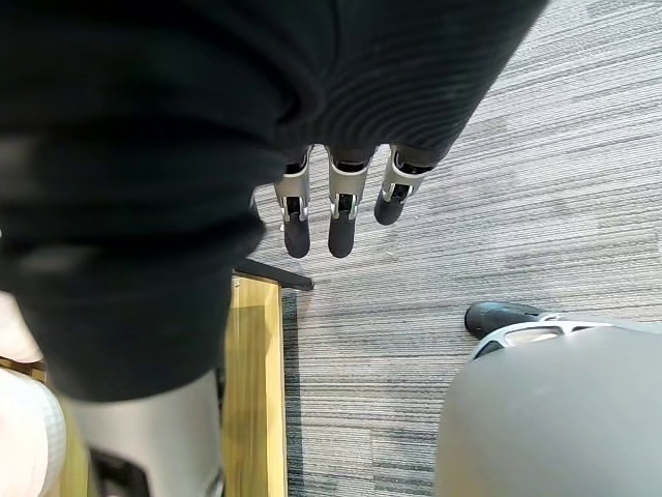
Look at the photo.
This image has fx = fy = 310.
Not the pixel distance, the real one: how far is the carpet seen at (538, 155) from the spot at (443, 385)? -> 40.3 centimetres
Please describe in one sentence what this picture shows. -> The picture shows a close view of a black and silver robotic hand with dark-tipped fingers above a grey streaked floor, with a yellowish wooden object at the lower left and a smooth, pale grey object at the lower right.
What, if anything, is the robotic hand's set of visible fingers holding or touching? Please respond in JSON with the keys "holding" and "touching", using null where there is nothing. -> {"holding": null, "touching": null}
